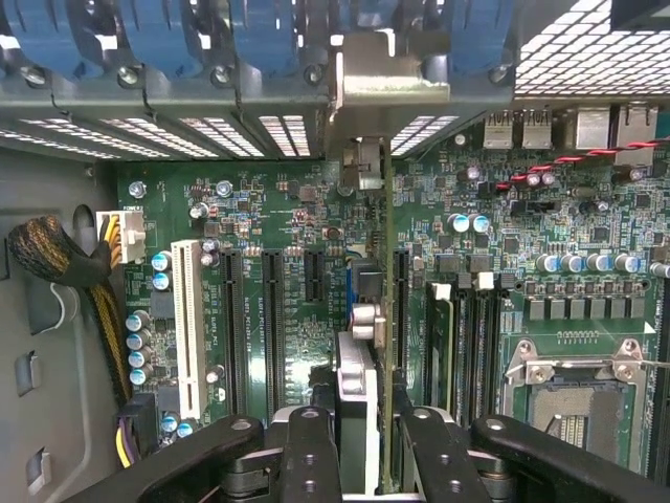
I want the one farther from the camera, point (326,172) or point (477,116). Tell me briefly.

Of point (326,172) and point (477,116), the more distant from the viewpoint is point (326,172).

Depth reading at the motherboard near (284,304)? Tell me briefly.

The depth of the motherboard near (284,304) is 206 mm.

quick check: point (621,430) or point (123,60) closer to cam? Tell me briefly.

In the depth comparison of point (621,430) and point (123,60), the closer one is point (123,60).

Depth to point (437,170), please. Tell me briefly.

The camera sees point (437,170) at a depth of 201 mm.

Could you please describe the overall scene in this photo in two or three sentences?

The photo looks down into an open metal computer case with a green circuit board full of slots, capacitors and connectors. A black two-fingered gripper reaches in from the bottom edge and is at an upright expansion card with a metal bracket. Blue plastic pieces line the top of the case, and a bundle of black, yellow and orange wires runs down the left side.

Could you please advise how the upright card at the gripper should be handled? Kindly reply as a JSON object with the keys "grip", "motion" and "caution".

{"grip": "hold the card gently by its sides or edges, without squeezing the raised components", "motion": "keep it upright and move it straight in line with its slot, without twisting", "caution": "make sure the power is off, guard against static, and avoid bumping nearby parts on the board"}

